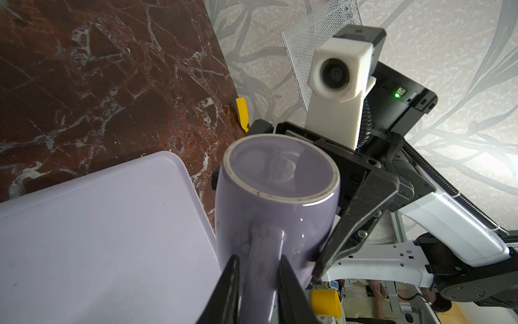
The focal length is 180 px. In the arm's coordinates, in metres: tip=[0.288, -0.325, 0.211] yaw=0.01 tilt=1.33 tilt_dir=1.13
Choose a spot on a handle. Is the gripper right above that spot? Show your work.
Handle: pixel (259, 287)
Where the gripper would land: (77, 282)
Gap right in the image ≈ -0.013 m (measured parallel to the ground, though from here the point appears right of the landing spot)
Gap up in the image ≈ -0.009 m
Image right, in the arm's axes = (cos(yaw), sin(yaw)) = (cos(0.01), sin(0.01)) = (1.000, 0.010)
Image up, in the arm's axes = (-sin(yaw), cos(yaw)) = (-0.010, 1.000)
Move = gap right * image right + gap up * image up = -0.013 * (1.000, 0.010) + (-0.009) * (-0.010, 1.000) = (-0.013, -0.009) m
Goal = tip + move = (0.288, -0.325) + (-0.013, -0.009) = (0.275, -0.334) m
Length of the move = sqrt((-0.013)^2 + (-0.009)^2) = 0.016 m
Lined up (within 0.02 m)? 0.016 < 0.02, so yes
